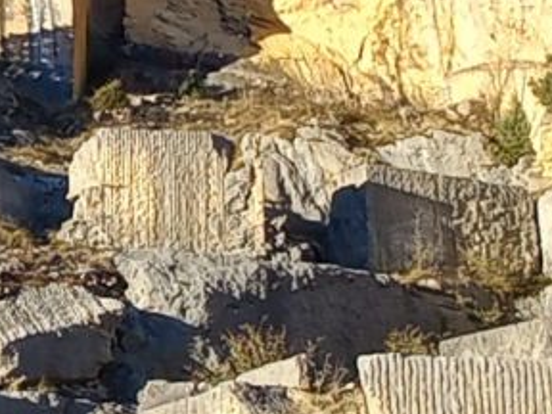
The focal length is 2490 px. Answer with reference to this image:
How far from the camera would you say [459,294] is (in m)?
18.4

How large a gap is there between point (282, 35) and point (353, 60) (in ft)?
4.13

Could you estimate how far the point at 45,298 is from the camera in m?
16.6

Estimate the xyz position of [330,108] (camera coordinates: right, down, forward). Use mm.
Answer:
(470, -892, 22780)

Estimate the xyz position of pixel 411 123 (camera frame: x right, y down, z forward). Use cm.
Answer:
(114, -73, 2200)

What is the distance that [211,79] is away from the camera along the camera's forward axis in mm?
24093

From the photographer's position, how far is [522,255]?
62.5 ft

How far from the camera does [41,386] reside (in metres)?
15.8

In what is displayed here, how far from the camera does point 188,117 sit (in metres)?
23.0

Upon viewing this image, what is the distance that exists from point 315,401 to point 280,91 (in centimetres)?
1040

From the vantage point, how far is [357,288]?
17.6 meters

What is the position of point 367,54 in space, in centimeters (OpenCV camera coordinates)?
(81, -141, 2333)

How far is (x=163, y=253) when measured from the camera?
17.4m

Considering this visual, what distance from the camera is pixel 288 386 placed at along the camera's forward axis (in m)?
13.9

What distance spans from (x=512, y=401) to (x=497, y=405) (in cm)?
8
